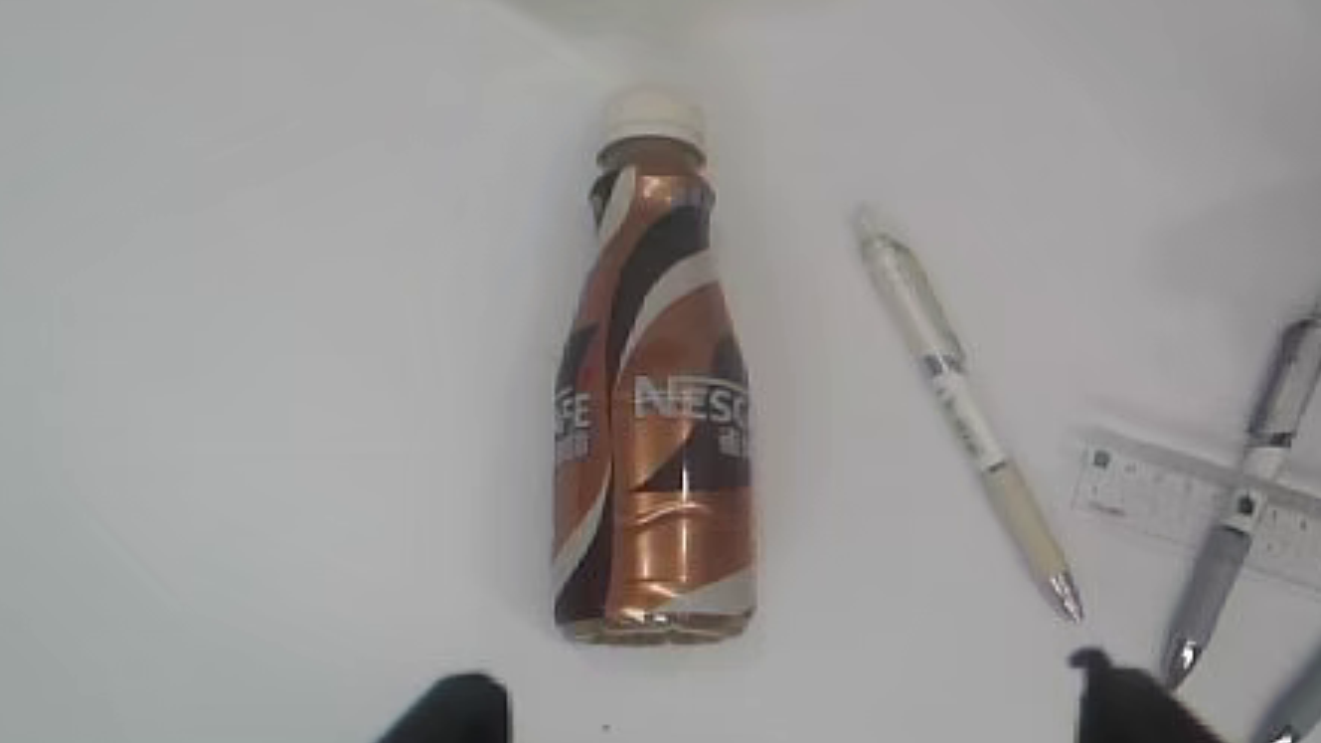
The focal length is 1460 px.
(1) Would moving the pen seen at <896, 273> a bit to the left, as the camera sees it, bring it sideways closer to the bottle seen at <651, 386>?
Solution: yes
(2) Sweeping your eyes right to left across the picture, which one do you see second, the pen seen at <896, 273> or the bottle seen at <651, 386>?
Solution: the bottle
